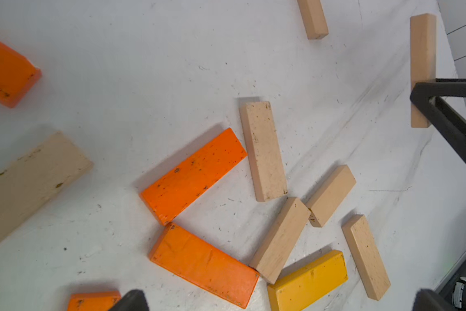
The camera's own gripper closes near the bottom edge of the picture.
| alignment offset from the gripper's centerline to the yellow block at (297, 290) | Right 2.5 cm and down 14.5 cm. |
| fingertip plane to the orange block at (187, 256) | 9.1 cm. |
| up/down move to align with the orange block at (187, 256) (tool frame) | Down 7.9 cm. |
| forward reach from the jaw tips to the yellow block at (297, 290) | 11.3 cm. |
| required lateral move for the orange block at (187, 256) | Left. |
